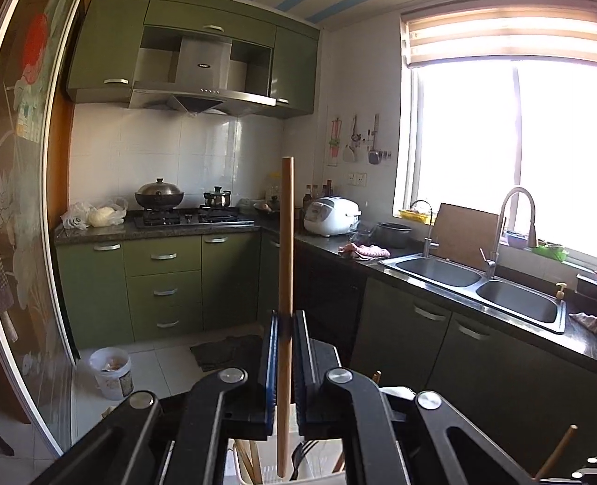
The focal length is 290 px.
If I'm looking through this camera, how far away is pixel (345, 216)?
A. 92 cm B. 163 cm
B.
How much distance separates the camera from pixel (328, 221)?
A. 158 cm B. 26 cm C. 48 cm D. 87 cm
A.
is pixel (141, 331) nearer to camera compared to pixel (523, 222)
A. No B. Yes
A.
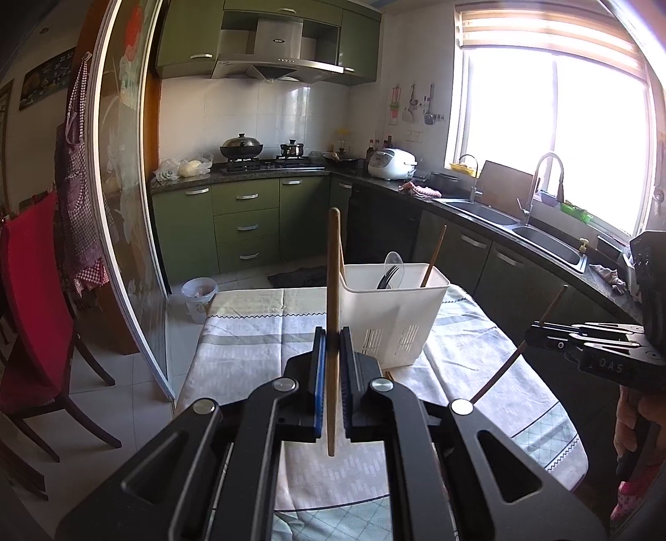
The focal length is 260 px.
If I'm looking through this camera, how far away is pixel (364, 245)?
A. 1732 cm B. 166 cm C. 793 cm D. 363 cm
B.
How much distance separates the camera from pixel (224, 207)?
A. 1002 cm B. 289 cm C. 155 cm D. 538 cm
C.
is pixel (270, 138) nearer to camera compared to pixel (210, 281)
A. Yes B. No
B.
